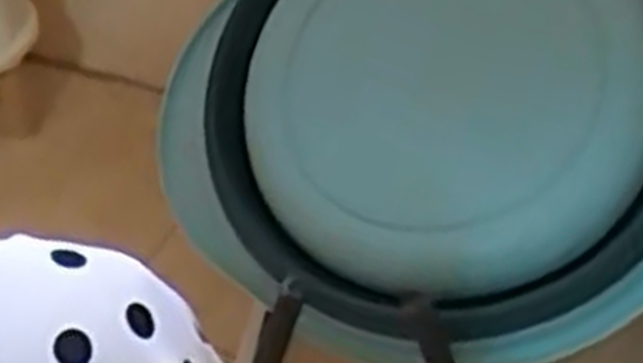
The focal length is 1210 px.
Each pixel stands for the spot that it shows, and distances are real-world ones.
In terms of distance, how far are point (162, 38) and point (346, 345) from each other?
47.1 cm

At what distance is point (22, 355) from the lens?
35.1 cm

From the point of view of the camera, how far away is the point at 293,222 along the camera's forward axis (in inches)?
32.52

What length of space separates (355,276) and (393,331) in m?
0.048

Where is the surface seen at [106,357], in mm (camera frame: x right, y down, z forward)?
(-64, 53, 360)

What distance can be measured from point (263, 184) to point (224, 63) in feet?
0.297

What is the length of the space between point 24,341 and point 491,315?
46.5 cm

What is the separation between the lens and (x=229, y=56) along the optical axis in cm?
85.6

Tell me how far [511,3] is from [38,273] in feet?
1.825

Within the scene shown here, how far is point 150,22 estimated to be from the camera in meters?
1.179

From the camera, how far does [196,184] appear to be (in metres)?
0.846

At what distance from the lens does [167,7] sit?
1.160 metres

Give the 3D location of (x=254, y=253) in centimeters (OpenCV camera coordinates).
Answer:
(-4.6, 4.9, 83.3)

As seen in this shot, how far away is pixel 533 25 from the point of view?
2.789ft

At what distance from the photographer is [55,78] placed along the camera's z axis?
124.2cm

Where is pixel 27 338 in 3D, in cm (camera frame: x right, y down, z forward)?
(-8.6, 4.6, 35.2)

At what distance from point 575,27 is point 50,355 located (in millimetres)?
563

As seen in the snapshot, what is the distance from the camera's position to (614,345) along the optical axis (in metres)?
0.920
